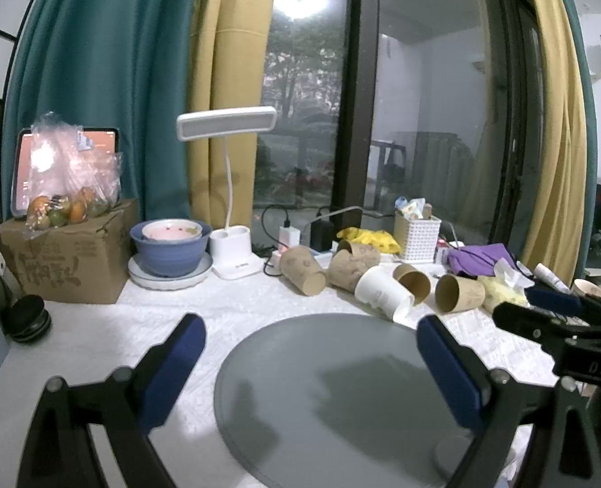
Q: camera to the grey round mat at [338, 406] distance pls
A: Roughly 260 mm
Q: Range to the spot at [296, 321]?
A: Roughly 414 mm
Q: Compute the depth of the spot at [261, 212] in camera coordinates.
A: Roughly 743 mm
